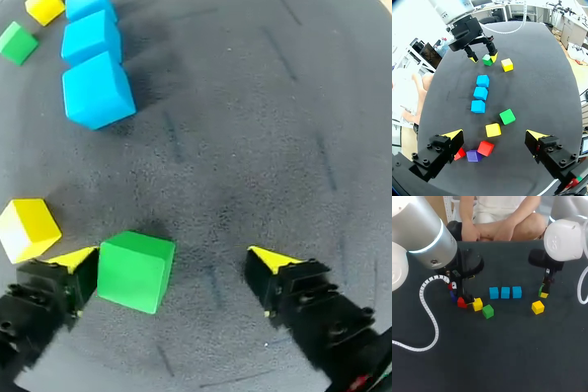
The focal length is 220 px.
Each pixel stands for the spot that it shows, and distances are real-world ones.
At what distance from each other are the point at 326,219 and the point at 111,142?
134mm

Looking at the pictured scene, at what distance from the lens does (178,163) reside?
4.44 inches

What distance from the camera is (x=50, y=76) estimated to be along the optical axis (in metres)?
0.117

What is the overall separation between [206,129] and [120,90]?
5.0cm

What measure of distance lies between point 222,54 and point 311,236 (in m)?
0.121

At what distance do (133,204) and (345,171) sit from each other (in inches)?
5.04

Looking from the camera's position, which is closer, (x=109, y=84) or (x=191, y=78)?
(x=109, y=84)

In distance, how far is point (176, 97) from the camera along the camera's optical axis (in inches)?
4.41

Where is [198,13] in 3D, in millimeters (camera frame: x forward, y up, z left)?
(109, 126, -5)

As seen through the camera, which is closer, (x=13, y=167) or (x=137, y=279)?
(x=137, y=279)

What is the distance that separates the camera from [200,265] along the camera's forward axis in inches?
4.46

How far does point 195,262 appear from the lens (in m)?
0.113

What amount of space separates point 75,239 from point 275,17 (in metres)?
0.206

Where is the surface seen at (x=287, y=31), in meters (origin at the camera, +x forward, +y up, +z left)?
(0.106, 0.111, -0.067)

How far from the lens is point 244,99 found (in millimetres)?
110

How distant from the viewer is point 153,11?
4.36 inches

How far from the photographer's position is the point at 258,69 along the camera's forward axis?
0.356ft

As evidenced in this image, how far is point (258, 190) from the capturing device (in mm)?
111

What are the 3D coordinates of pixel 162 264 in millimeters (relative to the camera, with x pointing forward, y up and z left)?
(84, -29, 13)

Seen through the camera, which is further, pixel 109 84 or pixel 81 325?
pixel 81 325

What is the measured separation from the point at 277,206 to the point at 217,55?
3.78 inches
